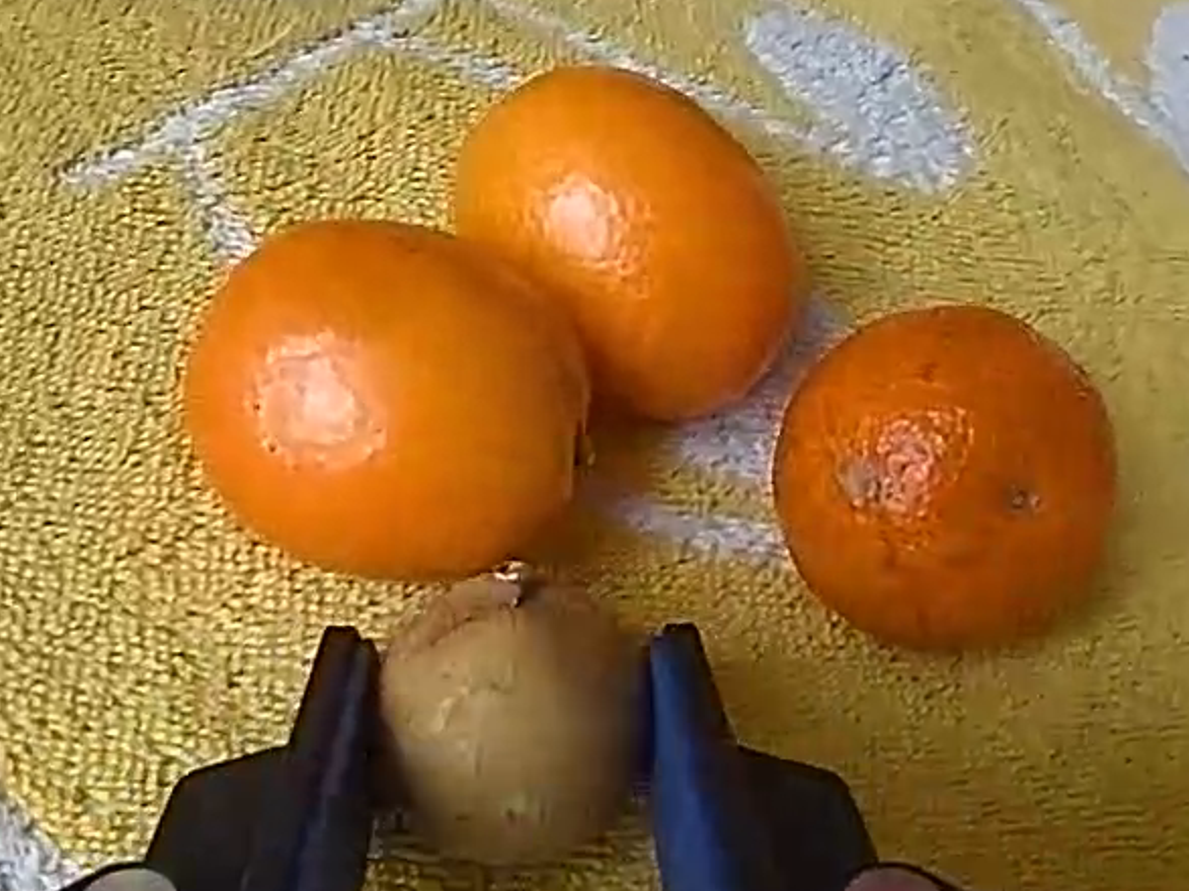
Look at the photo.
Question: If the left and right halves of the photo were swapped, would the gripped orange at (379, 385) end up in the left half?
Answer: No.

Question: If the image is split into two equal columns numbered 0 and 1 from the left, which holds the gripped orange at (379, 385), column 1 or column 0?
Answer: Column 0.

